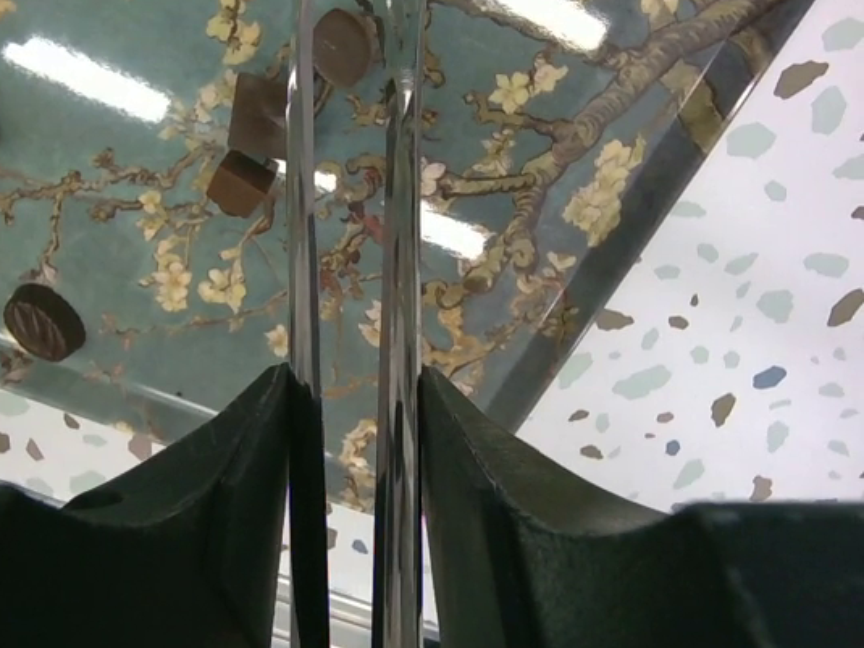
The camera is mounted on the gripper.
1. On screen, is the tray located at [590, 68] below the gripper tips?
No.
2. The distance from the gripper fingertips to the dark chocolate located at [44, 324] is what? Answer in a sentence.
Measured at the fingertips, my distance to the dark chocolate located at [44, 324] is 17.7 cm.
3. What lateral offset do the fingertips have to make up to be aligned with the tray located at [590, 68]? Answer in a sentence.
Compared with the fingertips, the tray located at [590, 68] sits off to the side by 8.8 cm right.
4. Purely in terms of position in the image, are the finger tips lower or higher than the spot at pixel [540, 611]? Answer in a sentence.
The finger tips are higher in the image.
